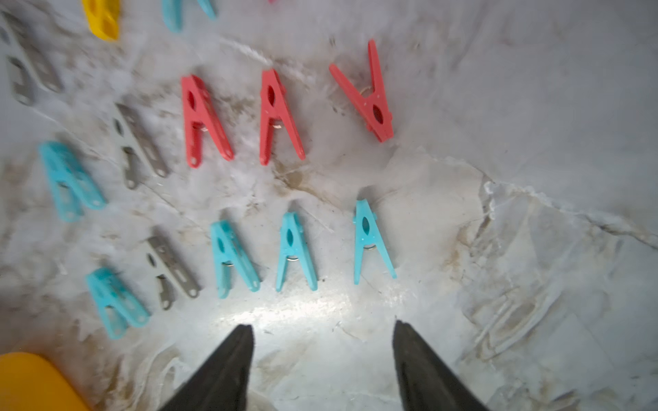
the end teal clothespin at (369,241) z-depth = 0.156 m
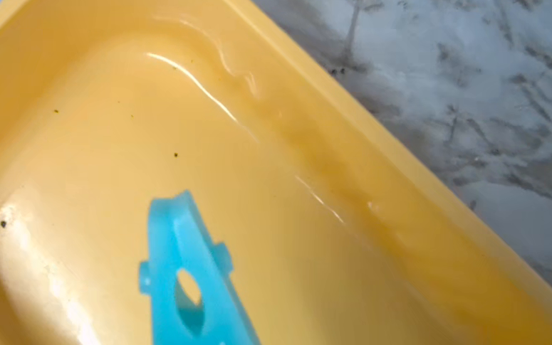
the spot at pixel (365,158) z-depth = 0.160 m
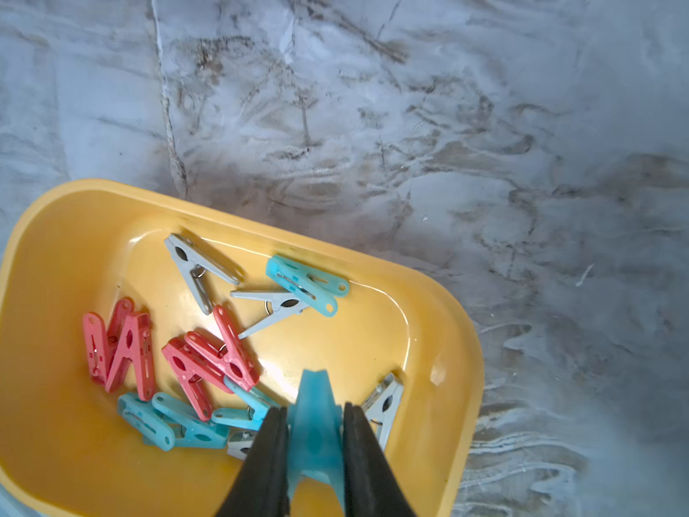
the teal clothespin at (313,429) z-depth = 0.088 m
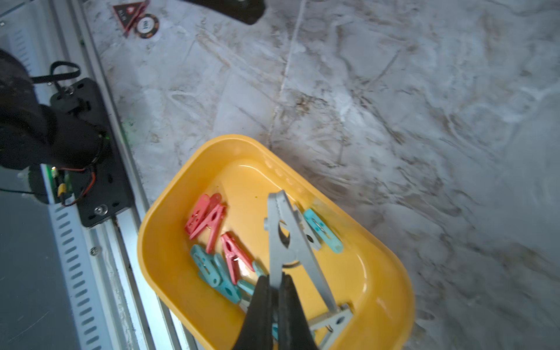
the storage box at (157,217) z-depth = 0.202 m
